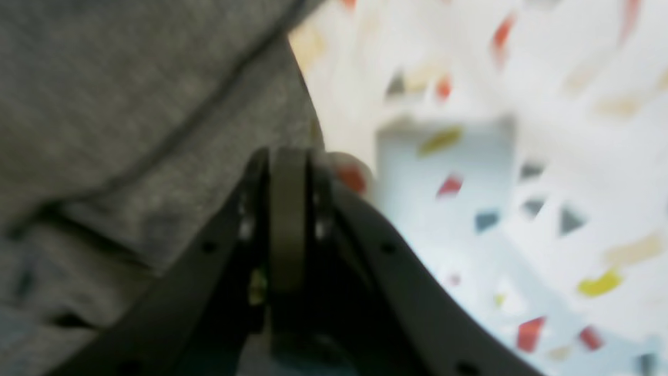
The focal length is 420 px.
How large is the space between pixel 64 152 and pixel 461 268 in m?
0.142

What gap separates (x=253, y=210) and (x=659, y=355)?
148 mm

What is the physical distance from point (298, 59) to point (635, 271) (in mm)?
126

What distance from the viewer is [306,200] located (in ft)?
0.326

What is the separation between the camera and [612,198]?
0.449 feet

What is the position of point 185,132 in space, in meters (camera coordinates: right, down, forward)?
(-0.050, -0.018, 0.138)

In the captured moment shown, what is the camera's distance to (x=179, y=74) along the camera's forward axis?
0.134 m

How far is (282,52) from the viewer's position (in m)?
0.131

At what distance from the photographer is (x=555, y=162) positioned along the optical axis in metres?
0.135

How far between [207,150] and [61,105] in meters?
0.053

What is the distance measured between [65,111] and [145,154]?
0.031 metres

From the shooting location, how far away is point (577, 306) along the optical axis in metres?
0.145

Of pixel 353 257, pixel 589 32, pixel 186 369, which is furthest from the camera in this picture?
pixel 589 32

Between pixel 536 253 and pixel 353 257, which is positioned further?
pixel 536 253

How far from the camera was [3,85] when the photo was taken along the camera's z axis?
136 millimetres

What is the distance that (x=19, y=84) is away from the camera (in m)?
0.136

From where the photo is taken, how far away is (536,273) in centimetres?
14.3

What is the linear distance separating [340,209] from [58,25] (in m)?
0.113

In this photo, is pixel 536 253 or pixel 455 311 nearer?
pixel 455 311

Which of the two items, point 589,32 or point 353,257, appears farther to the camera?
point 589,32

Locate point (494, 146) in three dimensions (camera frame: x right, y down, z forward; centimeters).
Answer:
(4.8, -1.2, 13.4)

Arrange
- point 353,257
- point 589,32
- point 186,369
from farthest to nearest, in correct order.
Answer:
point 589,32 → point 353,257 → point 186,369

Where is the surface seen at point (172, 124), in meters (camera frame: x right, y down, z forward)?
(-0.054, -0.021, 0.138)
